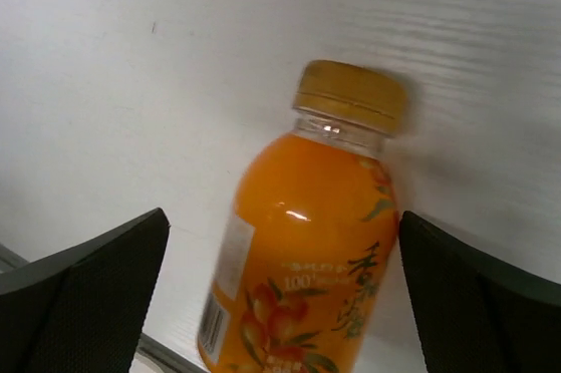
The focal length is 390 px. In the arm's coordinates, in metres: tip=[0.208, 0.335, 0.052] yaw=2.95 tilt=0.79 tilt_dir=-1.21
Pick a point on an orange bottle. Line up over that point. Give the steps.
Orange bottle: pixel (311, 231)
Where the gripper would land: (282, 220)
Offset right in the picture ~ 0.022 m
Offset up in the picture ~ 0.007 m (measured in the arm's xy plane; from this camera angle, the point appears below the landing spot)
Picture right, in the arm's axes = (cos(yaw), sin(yaw)) = (cos(2.95), sin(2.95)) = (-0.982, 0.190)
Picture up, in the arm's axes = (-sin(yaw), cos(yaw)) = (-0.190, -0.982)
Move = offset right * picture right + offset up * picture up = 0.022 * (-0.982, 0.190) + 0.007 * (-0.190, -0.982) = (-0.023, -0.003) m
New position = tip + move = (0.208, 0.335) + (-0.023, -0.003) = (0.185, 0.332) m
Distance to move = sqrt((-0.023)**2 + (-0.003)**2) = 0.023 m
Lined up before the move (within 0.02 m)? 0.023 >= 0.02, so no
